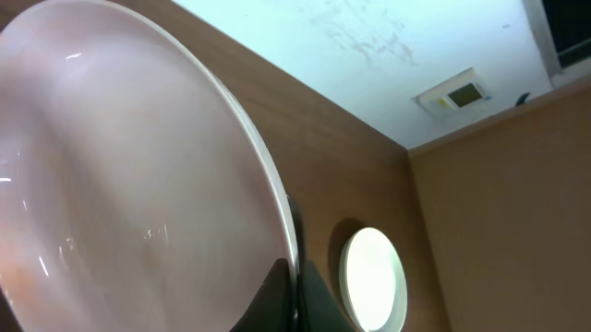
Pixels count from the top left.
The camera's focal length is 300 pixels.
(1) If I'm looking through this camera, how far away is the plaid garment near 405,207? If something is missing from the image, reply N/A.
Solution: N/A
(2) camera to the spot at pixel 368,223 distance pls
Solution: 59.7 cm.
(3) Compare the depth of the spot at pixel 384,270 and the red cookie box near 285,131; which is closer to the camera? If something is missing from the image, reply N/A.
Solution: N/A
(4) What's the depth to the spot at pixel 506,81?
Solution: 63.7 cm.
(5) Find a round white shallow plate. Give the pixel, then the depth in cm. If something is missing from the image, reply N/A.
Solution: 129,175, 12.9 cm
